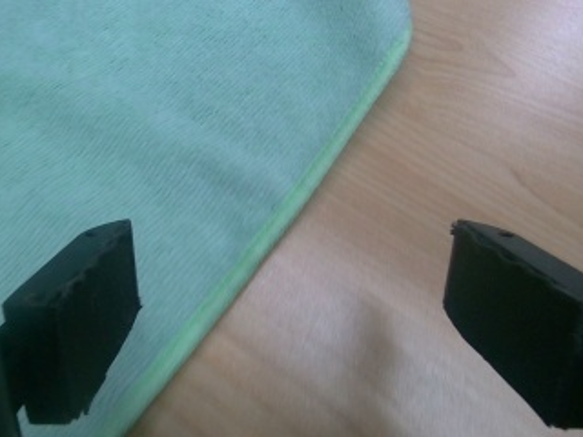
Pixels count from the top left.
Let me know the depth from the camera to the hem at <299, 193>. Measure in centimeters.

Close to 14.8 centimeters.

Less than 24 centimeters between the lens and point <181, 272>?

yes

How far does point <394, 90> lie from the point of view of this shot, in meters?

Approximately 0.174 meters.

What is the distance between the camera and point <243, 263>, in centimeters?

It's roughly 13.5 centimeters from the lens.

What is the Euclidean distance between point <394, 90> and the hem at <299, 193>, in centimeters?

Approximately 6.6 centimeters.

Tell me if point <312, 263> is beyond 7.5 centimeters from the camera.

yes

